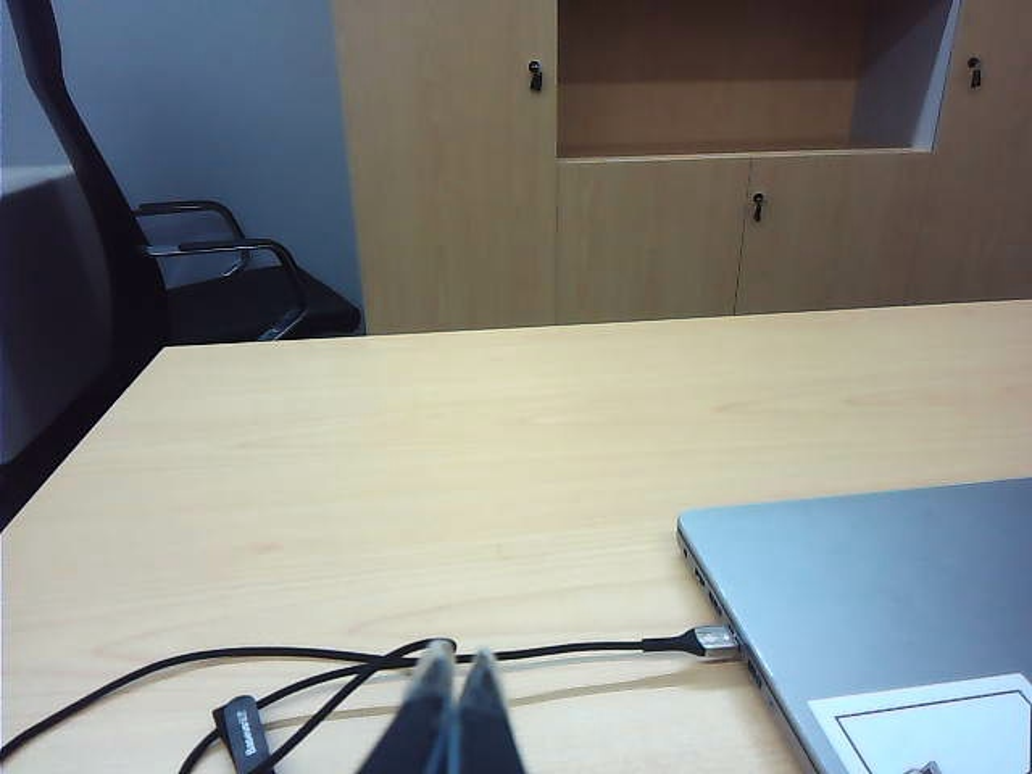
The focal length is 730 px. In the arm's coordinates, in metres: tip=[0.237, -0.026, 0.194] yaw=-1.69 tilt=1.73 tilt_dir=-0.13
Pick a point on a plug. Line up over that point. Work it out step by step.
Plug: pixel (716, 642)
Where the gripper would land: below the picture
Offset right in the picture ≈ 0.084 m
Offset up in the picture ≈ 0.186 m
Picture right, in the arm's axes = (cos(yaw), sin(yaw)) = (cos(-1.69), sin(-1.69)) = (-0.119, -0.993)
Picture up, in the arm's axes = (-sin(yaw), cos(yaw)) = (0.993, -0.119)
Move = offset right × picture right + offset up × picture up = 0.084 × (-0.119, -0.993) + 0.186 × (0.993, -0.119) = (0.175, -0.106) m
Target = tip + move = (0.237, -0.026) + (0.175, -0.106) = (0.412, -0.132) m
Length of the move = √(0.175² + (-0.106)²) = 0.205 m
Lined up before the move (within 0.02 m)? 0.205 ≥ 0.02, so no
